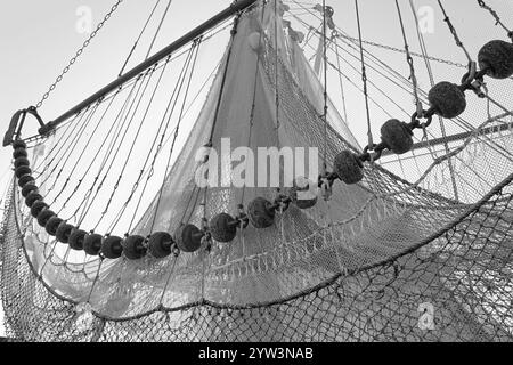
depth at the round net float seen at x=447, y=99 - 3.87 meters.
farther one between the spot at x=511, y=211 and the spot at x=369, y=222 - The spot at x=369, y=222.
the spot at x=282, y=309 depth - 4.34 meters.
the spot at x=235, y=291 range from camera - 4.75 meters.
